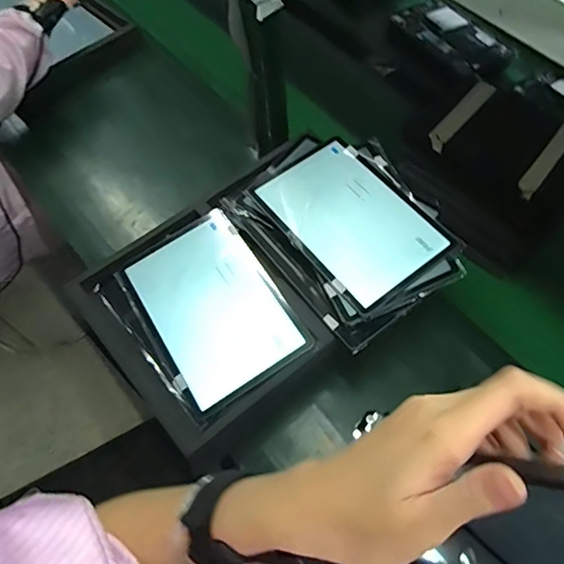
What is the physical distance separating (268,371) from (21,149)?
817 millimetres

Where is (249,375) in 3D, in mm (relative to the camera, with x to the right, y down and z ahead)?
(-37, 115, 613)

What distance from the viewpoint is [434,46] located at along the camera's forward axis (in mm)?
1068

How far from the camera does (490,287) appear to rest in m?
0.852

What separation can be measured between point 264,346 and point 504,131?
2.416 ft

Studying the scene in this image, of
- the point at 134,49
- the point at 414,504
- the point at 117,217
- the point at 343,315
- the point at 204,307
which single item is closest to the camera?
the point at 414,504

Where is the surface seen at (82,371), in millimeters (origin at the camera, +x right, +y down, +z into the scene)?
(-599, 276, 1591)

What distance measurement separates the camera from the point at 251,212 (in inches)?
27.79

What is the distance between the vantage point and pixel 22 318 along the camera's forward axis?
5.397 ft

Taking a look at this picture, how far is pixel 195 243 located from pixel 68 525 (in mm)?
452

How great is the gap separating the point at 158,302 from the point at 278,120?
360mm

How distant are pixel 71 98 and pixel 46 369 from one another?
89.5 centimetres

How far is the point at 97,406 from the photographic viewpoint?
153.7cm

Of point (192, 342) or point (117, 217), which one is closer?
point (192, 342)

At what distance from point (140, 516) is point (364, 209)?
0.468 m

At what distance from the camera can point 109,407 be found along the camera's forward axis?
150.7cm

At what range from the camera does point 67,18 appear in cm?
116.0

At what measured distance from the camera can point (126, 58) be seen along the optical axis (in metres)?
1.106

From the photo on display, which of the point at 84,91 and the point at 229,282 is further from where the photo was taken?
the point at 84,91

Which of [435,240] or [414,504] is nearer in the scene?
[414,504]

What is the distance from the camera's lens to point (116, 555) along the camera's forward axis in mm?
319

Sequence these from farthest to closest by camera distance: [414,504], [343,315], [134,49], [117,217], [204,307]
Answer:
[134,49], [117,217], [204,307], [343,315], [414,504]

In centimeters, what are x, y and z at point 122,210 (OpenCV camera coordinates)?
(-26.8, -12.3, 89.4)
